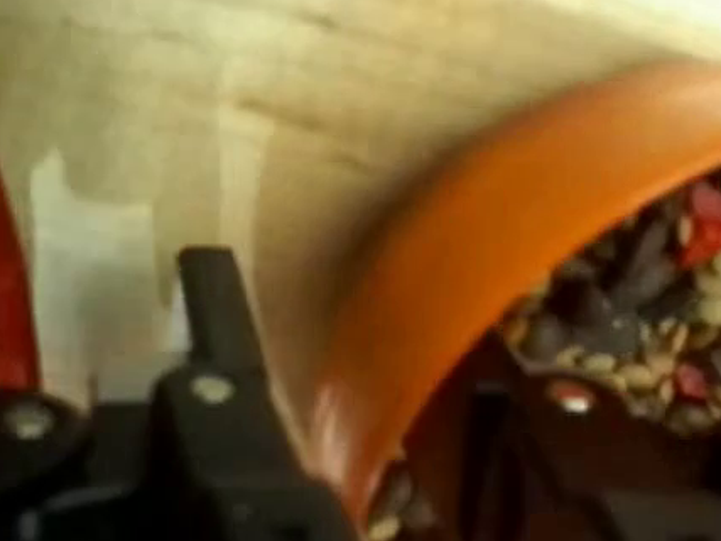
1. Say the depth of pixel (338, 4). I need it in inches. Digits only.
6.6
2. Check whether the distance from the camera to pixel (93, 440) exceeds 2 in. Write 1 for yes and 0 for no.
1
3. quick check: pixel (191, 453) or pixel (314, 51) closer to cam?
pixel (191, 453)
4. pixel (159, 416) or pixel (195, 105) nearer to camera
pixel (159, 416)
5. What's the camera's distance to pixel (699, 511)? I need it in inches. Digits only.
4.3
